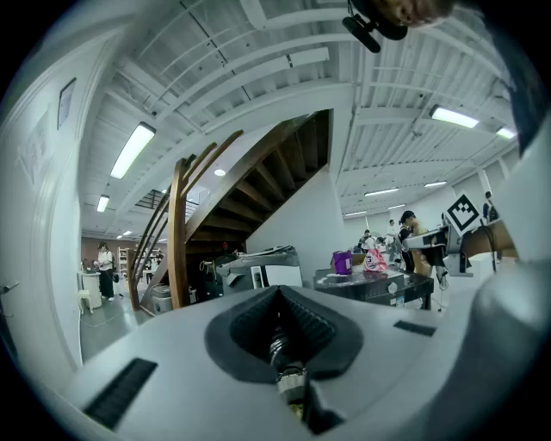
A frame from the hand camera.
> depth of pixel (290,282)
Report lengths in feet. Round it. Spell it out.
Three feet.
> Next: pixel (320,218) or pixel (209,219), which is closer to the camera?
Pixel (209,219).
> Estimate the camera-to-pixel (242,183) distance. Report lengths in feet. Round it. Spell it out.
Four feet.
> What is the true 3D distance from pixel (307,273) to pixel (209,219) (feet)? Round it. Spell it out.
Six feet.
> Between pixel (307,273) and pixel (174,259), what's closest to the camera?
Pixel (174,259).
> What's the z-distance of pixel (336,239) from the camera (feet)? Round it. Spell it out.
Seven feet.
